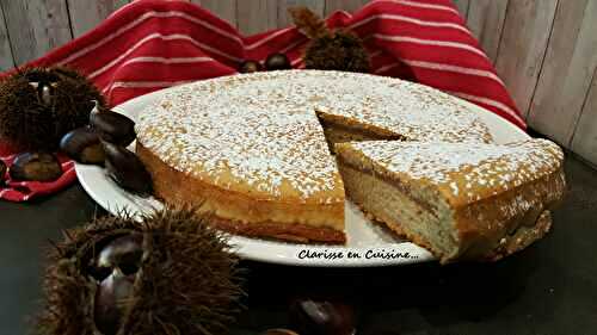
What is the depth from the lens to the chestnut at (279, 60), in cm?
57.0
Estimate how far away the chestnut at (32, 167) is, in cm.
40.2
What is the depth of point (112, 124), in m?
0.37
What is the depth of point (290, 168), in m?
0.39
